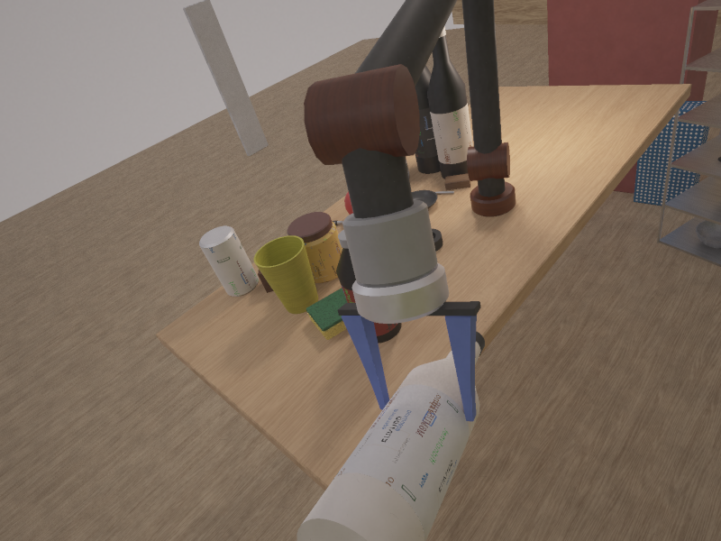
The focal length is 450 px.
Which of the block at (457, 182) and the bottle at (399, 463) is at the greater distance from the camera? the block
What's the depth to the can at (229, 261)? 802 mm
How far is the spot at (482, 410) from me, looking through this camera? 1266 mm
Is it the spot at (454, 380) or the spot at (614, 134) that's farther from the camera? the spot at (614, 134)
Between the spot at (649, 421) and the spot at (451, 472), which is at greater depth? the spot at (649, 421)
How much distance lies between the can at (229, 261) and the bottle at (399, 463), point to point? 572 mm
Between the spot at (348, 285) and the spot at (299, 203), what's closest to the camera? the spot at (348, 285)
